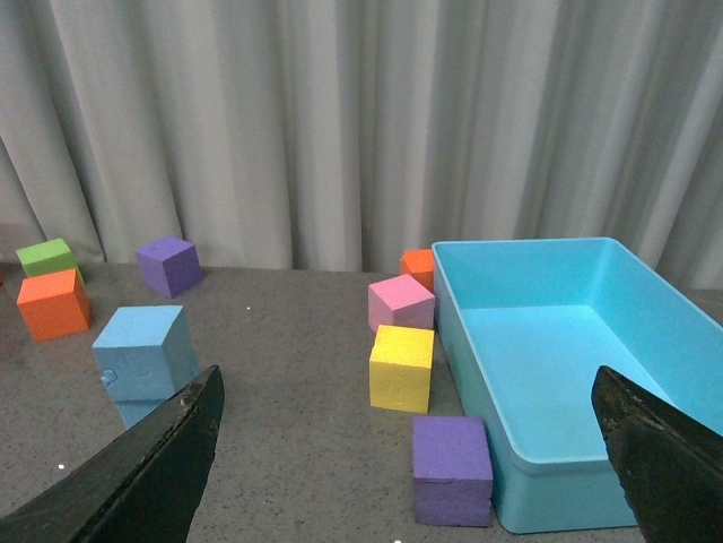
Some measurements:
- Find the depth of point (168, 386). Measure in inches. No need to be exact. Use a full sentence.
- The estimated depth of point (168, 386) from the camera is 16 inches.
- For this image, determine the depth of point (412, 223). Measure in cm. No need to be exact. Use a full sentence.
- Relative to the camera, point (412, 223) sits at a depth of 68 centimeters.
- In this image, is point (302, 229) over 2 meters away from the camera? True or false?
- False
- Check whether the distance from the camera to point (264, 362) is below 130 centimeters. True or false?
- True
